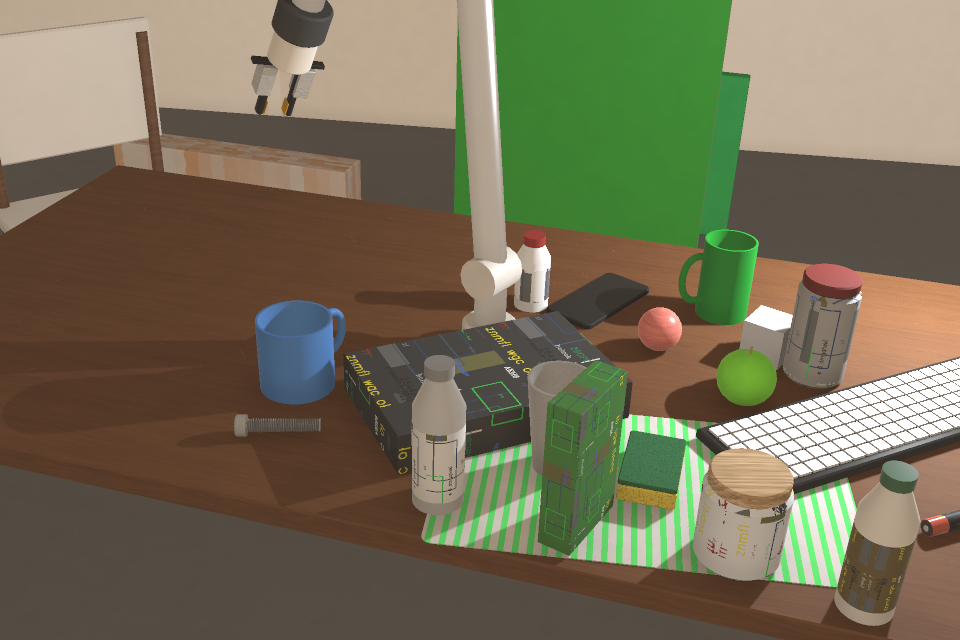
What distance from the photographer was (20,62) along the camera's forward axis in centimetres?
239.7

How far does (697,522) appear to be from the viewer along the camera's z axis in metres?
1.035

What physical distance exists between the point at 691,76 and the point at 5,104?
1.641m

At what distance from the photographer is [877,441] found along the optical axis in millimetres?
1202

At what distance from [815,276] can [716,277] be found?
176 millimetres

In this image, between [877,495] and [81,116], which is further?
[81,116]

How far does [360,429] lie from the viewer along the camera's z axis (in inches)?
48.21

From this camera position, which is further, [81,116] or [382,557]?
[81,116]

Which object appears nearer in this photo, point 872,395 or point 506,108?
point 872,395

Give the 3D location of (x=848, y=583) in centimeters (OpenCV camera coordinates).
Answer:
(33.5, 24.0, 97.2)

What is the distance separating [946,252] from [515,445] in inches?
110.19

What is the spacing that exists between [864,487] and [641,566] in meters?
0.292

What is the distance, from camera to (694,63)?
2.689m

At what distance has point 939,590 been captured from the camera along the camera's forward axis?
3.346 feet

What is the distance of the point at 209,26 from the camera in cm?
440.7

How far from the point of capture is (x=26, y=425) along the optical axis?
1.212m

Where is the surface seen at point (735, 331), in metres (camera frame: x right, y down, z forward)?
(0.347, 0.016, 1.452)

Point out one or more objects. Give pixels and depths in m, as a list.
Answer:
- keyboard (852, 425): 1.229 m
- mug (722, 277): 1.434 m
